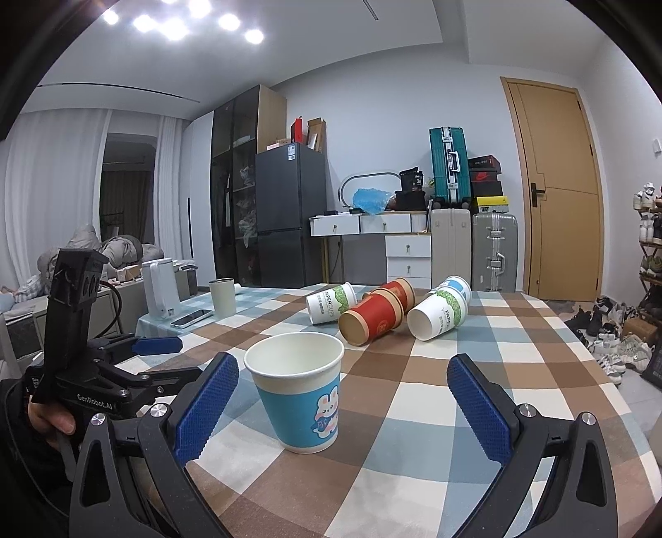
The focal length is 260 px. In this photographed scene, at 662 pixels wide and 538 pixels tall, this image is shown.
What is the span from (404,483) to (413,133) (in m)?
2.53

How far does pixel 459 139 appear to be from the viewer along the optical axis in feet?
5.03

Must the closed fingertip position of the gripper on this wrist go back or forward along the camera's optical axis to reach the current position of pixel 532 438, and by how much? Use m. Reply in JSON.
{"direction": "back", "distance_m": 0.080}

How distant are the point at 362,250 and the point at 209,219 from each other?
1821 mm

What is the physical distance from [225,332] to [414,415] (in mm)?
368

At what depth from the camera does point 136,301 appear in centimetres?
85.3

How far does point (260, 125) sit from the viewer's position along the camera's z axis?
7.140 ft

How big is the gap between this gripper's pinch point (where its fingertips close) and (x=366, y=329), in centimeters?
22.5

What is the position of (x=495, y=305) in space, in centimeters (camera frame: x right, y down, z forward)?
(34.6, 4.4, 50.0)

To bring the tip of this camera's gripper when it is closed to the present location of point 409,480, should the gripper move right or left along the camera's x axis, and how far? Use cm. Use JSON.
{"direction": "right", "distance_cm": 4.6}

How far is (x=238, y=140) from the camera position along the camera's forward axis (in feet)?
7.46

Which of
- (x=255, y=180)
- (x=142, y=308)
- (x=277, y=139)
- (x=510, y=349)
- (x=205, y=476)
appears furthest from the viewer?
(x=277, y=139)

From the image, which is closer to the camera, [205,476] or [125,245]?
[205,476]

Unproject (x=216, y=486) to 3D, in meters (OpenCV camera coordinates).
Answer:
(-0.092, 0.146, 0.124)

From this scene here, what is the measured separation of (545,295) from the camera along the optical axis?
71.77 inches

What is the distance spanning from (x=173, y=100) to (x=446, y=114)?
3.15 metres

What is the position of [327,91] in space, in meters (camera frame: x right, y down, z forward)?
(-0.164, -2.178, 2.224)

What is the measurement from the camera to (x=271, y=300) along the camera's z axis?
65.6 centimetres

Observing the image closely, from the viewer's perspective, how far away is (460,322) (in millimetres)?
380

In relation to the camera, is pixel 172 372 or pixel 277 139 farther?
pixel 277 139

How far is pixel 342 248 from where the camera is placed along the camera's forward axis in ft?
8.22

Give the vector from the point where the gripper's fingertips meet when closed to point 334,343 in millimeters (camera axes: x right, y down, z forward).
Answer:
(-7, 6, 56)

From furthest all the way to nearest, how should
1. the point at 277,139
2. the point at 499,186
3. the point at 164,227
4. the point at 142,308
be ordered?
the point at 164,227, the point at 277,139, the point at 499,186, the point at 142,308

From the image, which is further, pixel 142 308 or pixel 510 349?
pixel 142 308

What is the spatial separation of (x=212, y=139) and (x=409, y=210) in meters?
2.49

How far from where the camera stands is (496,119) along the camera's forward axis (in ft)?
5.47

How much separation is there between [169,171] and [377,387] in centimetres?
366.0
